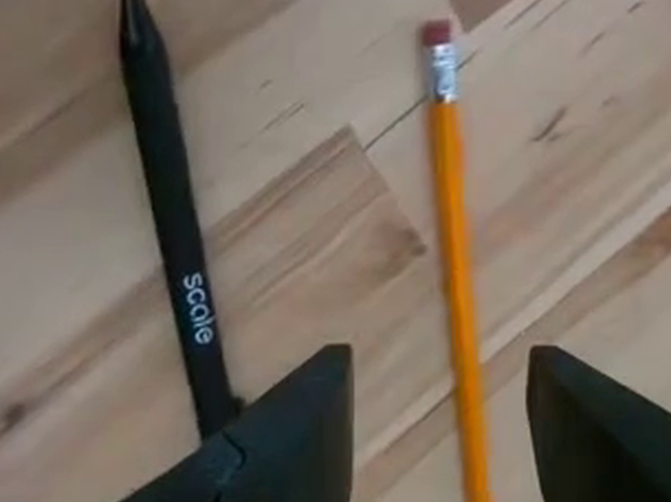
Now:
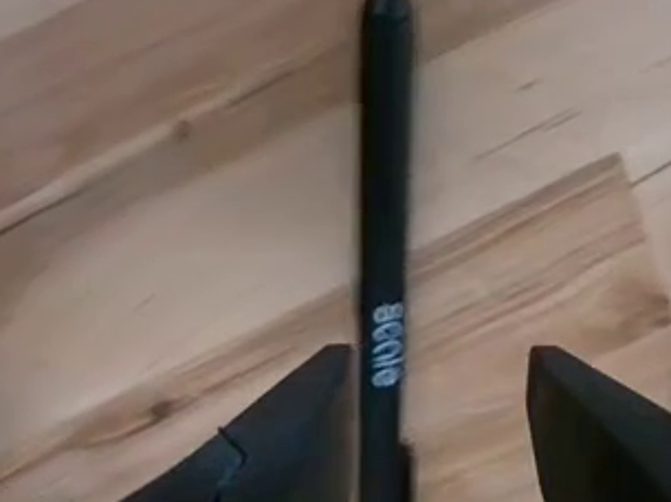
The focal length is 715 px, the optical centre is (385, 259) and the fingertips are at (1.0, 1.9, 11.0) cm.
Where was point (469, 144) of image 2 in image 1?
[230, 137]
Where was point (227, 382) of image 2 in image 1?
[70, 374]
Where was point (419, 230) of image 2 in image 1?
[206, 213]
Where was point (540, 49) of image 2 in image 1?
[267, 56]
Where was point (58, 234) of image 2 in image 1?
out of view
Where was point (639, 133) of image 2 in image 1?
[359, 108]
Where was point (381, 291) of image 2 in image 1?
[184, 268]
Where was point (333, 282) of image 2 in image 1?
[143, 269]
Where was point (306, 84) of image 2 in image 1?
[88, 109]
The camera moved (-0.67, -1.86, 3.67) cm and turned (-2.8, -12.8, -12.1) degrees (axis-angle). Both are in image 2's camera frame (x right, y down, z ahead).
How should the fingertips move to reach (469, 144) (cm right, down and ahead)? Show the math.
In image 1: (230, 137)
Lens distortion: small
Without the rotation = (230, 137) rotated by (2.8, 12.8, 12.1) degrees = (422, 91)
Disparity in y = 91 - 144 = -53 px
Pixels from centre = 91 - 259 = -168 px
Depth = (focal length · move down - pixels from centre · move ahead) / disparity = (715 · (-1.86) - (-168) · 3.67) / (-53) = (-1329.9 - (-616.56)) / (-53) = -713.34 / (-53) = 13.5 cm
Right of the camera = (x - centre x) · depth / focal length = (469 - 385) · 13.5 / 715 = 1.6 cm
Down from the camera = (y - centre y) · depth / focal length = (144 - 259) · 13.5 / 715 = -2.2 cm
From the fingertips = (right, down, depth) - fingertips = (1.6, -2.2, 13.5) - (1.0, 1.9, 11.0) = (0.6, -4.1, 2.5) cm
Between the fingers? no
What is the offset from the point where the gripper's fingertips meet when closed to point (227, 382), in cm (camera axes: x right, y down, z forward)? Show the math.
In image 1: (70, 374)
Lens distortion: small
Without the rotation = (70, 374) rotated by (2.8, 12.8, 12.1) degrees = (234, 284)
Disparity in y = 284 - 382 = -98 px
Pixels from centre = 284 - 259 = 25 px
Depth = (focal length · move down - pixels from centre · move ahead) / disparity = (715 · (-1.86) - 25 · 3.67) / (-98) = (-1329.9 - 91.75) / (-98) = -1421.65 / (-98) = 14.5 cm
Right of the camera = (x - centre x) · depth / focal length = (227 - 385) · 14.5 / 715 = -3.2 cm
Down from the camera = (y - centre y) · depth / focal length = (382 - 259) · 14.5 / 715 = 2.5 cm
From the fingertips = (right, down, depth) - fingertips = (-3.2, 2.5, 14.5) - (1.0, 1.9, 11.0) = (-4.2, 0.6, 3.5) cm
Between the fingers? no
